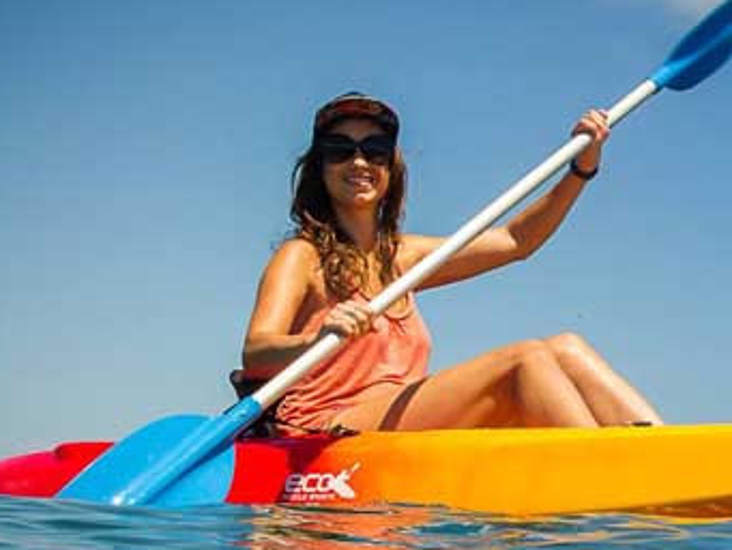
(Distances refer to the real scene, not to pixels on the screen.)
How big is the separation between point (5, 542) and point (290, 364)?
1.72 m

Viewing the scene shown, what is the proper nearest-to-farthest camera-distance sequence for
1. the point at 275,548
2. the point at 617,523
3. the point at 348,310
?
the point at 275,548
the point at 617,523
the point at 348,310

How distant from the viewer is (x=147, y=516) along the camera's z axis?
366 cm

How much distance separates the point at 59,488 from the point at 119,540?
1.80 m

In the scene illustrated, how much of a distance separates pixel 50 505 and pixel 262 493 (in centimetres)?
69

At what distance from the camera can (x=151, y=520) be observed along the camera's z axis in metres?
3.50

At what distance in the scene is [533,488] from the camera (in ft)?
12.3

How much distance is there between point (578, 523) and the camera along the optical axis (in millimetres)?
3382

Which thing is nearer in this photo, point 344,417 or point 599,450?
point 599,450

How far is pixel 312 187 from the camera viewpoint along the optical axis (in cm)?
494

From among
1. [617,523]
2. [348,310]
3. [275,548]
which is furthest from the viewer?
[348,310]

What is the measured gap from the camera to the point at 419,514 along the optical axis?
11.9 ft

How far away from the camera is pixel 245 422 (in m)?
4.46

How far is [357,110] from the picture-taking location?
477 cm

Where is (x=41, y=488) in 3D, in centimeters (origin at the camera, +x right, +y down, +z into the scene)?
(-118, 79, 466)

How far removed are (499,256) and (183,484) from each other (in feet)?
5.26

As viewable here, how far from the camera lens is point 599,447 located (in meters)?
3.73

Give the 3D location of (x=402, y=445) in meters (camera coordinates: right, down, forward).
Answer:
(0.13, 0.58, 4.09)

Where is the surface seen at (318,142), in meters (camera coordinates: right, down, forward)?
(-0.18, -0.53, 4.85)

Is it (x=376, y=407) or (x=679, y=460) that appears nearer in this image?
(x=679, y=460)

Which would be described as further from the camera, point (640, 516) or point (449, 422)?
point (449, 422)

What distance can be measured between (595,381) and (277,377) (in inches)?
45.8

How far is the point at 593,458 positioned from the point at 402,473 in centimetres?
67
